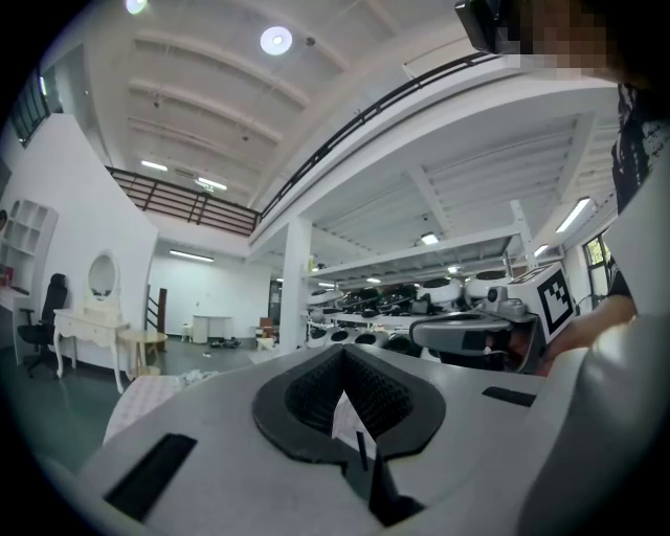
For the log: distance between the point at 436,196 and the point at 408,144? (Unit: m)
Somewhere around 1.10m.
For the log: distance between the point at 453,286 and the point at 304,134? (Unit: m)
Somewhere around 4.28m.
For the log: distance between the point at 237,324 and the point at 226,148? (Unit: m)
Somewhere around 6.03m.
